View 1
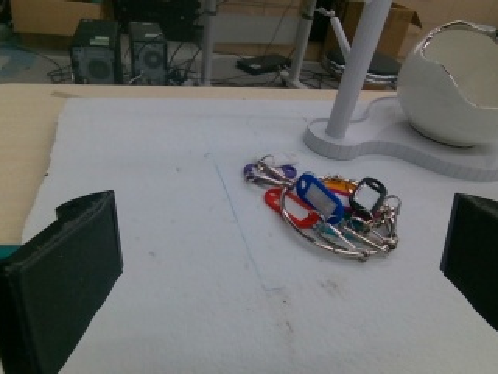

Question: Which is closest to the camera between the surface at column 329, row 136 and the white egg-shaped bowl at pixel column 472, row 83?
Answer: the surface at column 329, row 136

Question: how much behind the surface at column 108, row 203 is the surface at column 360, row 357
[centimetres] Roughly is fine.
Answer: Something like 9 centimetres.

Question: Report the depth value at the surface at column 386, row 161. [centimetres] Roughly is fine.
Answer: Estimated at 34 centimetres.

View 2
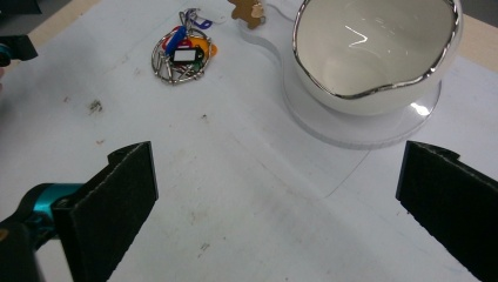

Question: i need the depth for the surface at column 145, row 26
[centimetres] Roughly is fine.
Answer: 38 centimetres.

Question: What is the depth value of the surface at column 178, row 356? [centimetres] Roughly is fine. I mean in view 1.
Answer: I'd estimate 16 centimetres.

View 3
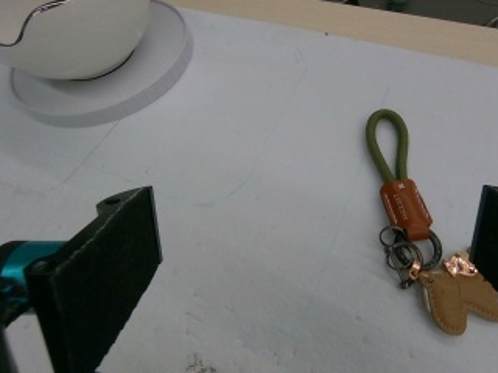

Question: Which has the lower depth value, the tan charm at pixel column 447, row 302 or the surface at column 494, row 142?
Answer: The tan charm at pixel column 447, row 302, I think.

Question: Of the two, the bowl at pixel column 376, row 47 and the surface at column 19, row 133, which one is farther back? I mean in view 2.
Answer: The surface at column 19, row 133, it's more distant.

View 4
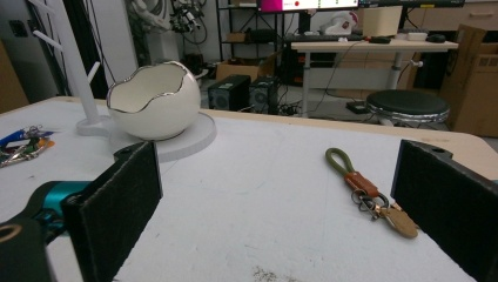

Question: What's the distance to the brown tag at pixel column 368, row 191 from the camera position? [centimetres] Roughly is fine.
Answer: About 27 centimetres.

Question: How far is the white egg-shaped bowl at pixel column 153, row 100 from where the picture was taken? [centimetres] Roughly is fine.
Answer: Its depth is about 33 centimetres.

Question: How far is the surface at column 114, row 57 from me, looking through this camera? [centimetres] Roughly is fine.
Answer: Approximately 172 centimetres.

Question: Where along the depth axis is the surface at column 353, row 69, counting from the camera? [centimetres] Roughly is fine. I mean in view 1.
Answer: I'd say 30 centimetres.

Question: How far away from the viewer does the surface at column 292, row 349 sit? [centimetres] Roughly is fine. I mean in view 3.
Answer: It's 18 centimetres away.

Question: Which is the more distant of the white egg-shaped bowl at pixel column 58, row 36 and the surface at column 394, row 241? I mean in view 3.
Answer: The white egg-shaped bowl at pixel column 58, row 36.

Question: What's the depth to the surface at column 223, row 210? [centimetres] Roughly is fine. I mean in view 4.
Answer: Estimated at 27 centimetres.

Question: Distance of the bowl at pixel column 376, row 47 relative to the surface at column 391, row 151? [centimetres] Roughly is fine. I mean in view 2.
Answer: 11 centimetres or so.

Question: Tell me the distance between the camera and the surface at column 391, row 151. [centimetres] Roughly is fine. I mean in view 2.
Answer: Close to 26 centimetres.

